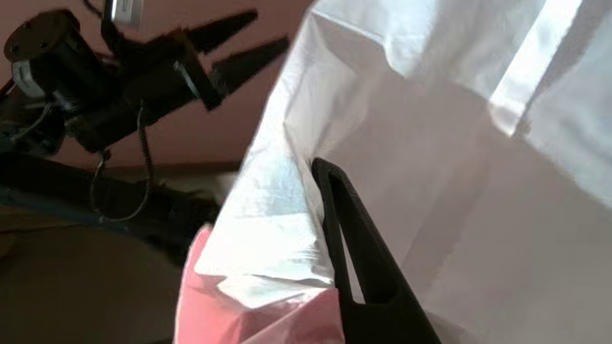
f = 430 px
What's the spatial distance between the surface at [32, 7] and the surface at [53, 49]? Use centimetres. 33.1 centimetres
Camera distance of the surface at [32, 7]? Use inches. 23.4 inches
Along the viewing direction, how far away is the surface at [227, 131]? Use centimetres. 80.8 centimetres
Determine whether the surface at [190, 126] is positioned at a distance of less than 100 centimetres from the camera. Yes
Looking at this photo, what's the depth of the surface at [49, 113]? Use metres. 0.403 metres
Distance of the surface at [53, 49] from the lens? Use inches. 13.8 inches
